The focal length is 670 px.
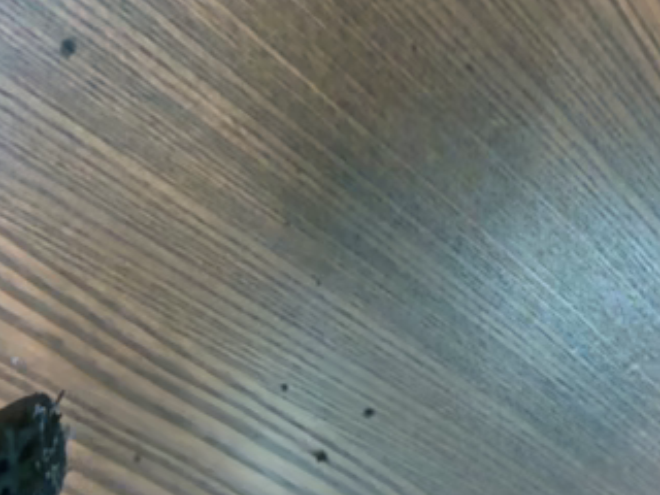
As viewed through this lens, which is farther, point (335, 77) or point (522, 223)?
point (522, 223)

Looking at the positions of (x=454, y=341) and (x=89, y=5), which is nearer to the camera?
(x=89, y=5)

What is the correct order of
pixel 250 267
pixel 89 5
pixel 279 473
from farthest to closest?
pixel 279 473
pixel 250 267
pixel 89 5

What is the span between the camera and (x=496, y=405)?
0.188 m

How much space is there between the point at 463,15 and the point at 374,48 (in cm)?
1.9

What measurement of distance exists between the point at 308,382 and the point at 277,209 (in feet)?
0.166

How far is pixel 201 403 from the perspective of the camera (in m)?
0.173

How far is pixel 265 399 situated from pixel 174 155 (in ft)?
0.228

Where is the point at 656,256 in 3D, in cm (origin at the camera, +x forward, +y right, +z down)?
(16.8, 8.5, 0.3)

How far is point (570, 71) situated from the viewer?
5.43 inches

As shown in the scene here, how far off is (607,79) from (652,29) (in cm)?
1.4

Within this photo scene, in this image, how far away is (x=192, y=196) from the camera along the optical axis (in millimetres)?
142

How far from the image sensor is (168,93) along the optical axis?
0.428 feet

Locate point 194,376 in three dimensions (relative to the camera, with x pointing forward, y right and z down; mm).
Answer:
(168, -32, 31)

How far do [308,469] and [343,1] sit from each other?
127 mm

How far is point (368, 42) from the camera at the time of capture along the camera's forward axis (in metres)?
0.130

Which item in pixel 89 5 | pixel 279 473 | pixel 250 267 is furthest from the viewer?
pixel 279 473

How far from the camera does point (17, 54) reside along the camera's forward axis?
12.3 centimetres

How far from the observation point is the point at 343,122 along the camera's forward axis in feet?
0.452

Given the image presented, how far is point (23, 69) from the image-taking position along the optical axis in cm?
12.5

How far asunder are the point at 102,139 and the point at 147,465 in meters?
0.090

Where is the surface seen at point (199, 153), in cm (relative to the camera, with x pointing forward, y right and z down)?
(13.8, -2.6, -1.9)
